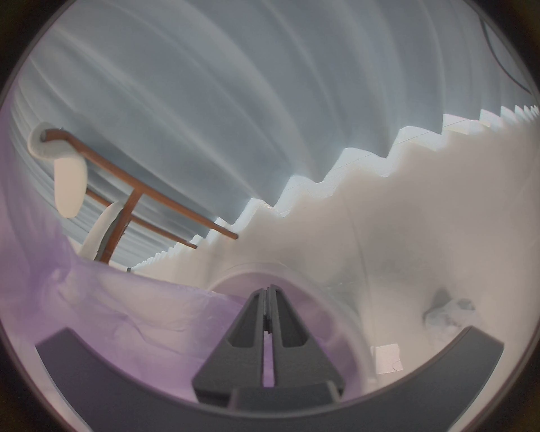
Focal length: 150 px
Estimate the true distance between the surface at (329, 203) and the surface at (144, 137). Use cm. 55.6 cm
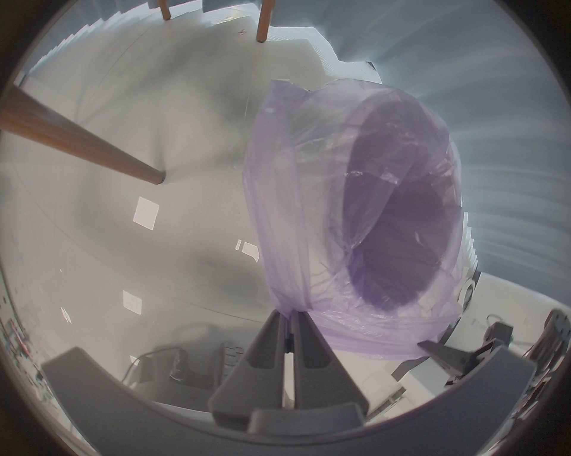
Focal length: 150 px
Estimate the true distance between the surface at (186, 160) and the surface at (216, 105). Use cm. 13.1 cm
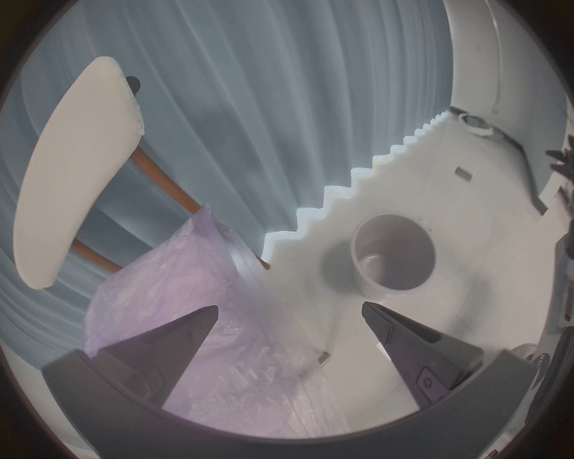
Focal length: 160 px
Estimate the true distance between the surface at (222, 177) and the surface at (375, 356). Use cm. 75.8 cm
